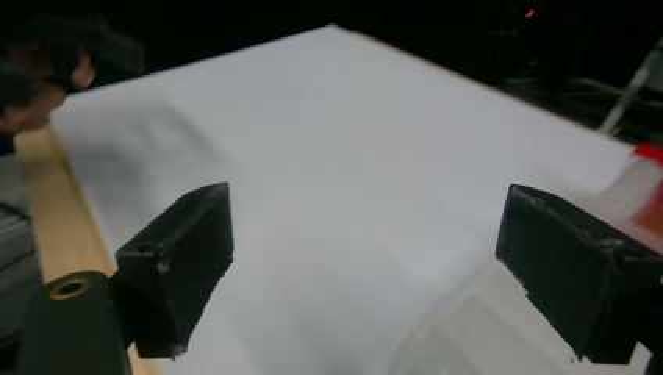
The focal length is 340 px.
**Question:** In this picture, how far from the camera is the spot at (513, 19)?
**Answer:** 172.6 cm

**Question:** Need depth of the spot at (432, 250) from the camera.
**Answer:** 28.0 cm

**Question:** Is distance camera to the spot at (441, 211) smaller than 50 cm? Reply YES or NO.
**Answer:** YES

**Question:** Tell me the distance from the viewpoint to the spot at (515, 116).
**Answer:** 43.3 cm

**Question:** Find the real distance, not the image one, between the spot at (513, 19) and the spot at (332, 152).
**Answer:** 183.3 cm

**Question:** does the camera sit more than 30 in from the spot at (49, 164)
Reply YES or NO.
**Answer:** NO

